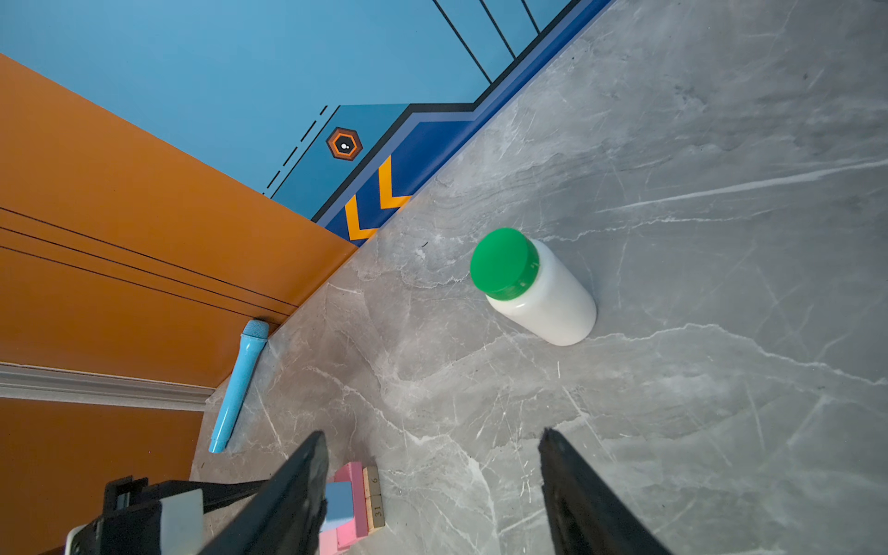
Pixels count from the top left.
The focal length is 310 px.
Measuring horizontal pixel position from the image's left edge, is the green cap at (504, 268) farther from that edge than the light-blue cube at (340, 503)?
yes
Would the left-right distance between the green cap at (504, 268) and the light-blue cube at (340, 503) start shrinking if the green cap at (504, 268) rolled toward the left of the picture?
yes
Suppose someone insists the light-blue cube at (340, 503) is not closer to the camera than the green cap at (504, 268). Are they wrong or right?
right
